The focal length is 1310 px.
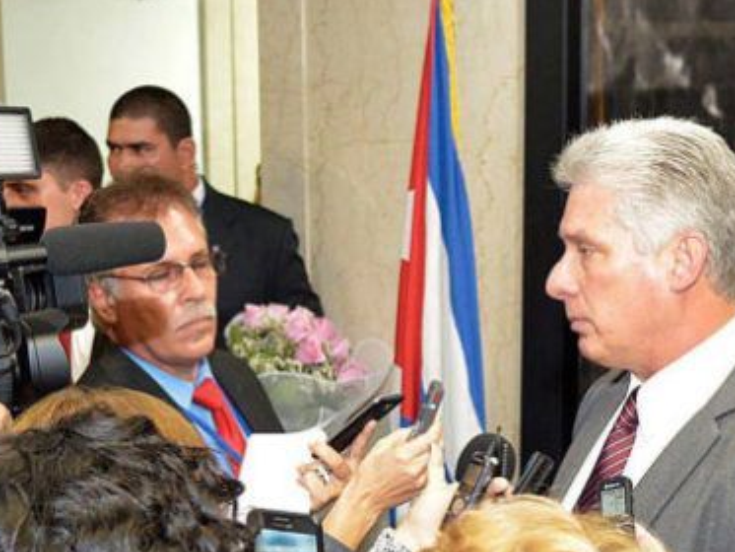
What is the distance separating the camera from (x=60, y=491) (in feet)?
3.52

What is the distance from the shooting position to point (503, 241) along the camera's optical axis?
348 centimetres

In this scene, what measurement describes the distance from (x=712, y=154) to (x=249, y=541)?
1.04 meters

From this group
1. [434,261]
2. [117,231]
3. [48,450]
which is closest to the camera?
[48,450]

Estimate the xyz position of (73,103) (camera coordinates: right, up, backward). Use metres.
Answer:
(-1.57, 0.93, -7.24)

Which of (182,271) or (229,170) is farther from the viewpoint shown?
(229,170)

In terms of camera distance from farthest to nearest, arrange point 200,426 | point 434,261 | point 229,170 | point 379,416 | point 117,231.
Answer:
point 229,170 → point 434,261 → point 200,426 → point 379,416 → point 117,231

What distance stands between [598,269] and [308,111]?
2.08 m

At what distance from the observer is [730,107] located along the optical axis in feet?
9.66

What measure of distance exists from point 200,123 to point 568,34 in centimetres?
457

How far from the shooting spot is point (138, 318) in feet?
7.95

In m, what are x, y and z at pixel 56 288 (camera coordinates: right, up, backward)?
(-0.37, -0.02, -1.61)

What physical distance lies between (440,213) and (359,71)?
0.62m

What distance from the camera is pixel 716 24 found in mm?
2957

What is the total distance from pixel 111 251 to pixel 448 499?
0.59m

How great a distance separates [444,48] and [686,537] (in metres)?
1.89

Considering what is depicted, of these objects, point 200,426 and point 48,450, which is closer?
point 48,450

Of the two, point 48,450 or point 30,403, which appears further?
point 30,403

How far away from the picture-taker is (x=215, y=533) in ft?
3.64

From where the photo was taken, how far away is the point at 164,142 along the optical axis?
4176 millimetres

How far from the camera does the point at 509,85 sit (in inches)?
135

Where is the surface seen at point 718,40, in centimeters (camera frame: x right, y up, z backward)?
(80, 54, -296)

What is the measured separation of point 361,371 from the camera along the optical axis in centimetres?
341
